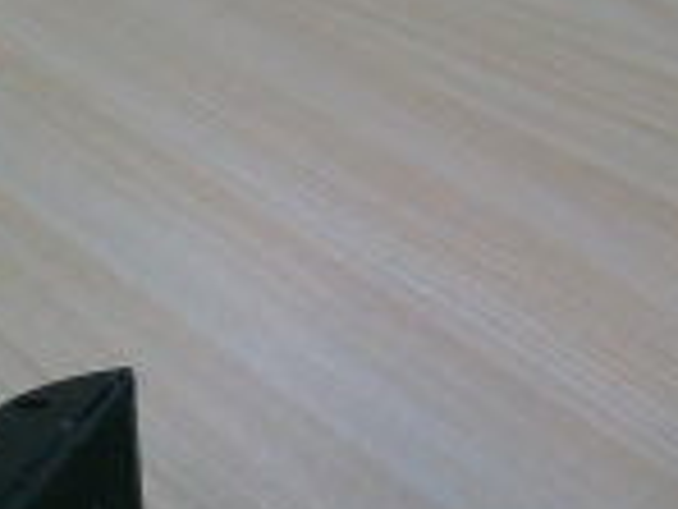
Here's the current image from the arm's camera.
Input: Checking: how far is the surface at (61, 488) from my camera right now in centimetres? Tell me briefly.
Output: 7.8 cm or so.
Input: Checking: how far is the surface at (231, 162) from my camera right now in centimetres? Tell me briefly.
Output: 20.5 cm or so.
Input: Checking: how far is the surface at (345, 236) from my camera right now in centimetres? Tell me briefly.
Output: 19.0 cm or so.
